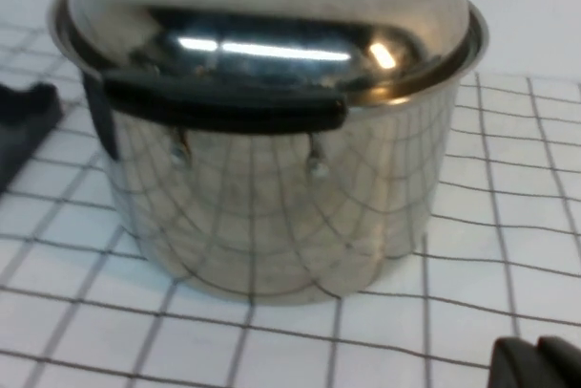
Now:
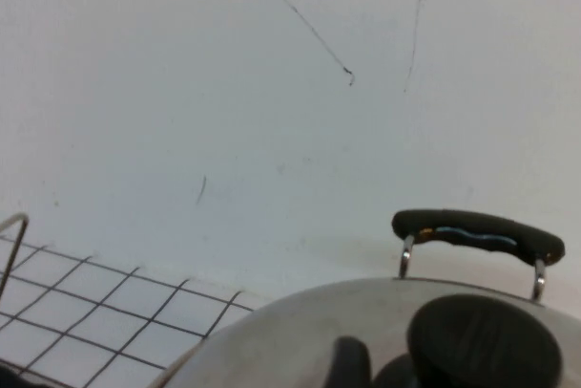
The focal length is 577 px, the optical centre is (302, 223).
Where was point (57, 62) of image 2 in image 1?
out of view
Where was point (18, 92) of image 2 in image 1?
out of view
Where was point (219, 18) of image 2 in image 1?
out of view
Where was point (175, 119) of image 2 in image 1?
out of view
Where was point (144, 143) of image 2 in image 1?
out of view
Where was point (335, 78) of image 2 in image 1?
out of view
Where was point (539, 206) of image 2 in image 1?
out of view
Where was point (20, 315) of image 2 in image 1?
out of view
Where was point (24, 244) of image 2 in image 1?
out of view
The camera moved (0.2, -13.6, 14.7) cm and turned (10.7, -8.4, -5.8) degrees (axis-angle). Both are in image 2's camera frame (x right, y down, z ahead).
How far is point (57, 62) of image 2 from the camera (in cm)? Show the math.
Same point in image 1: out of view, so can't triangulate
Depth by eye ≈ 39.5 cm
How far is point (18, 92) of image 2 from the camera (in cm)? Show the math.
Same point in image 1: out of view, so can't triangulate
Depth by eye ≈ 41.1 cm
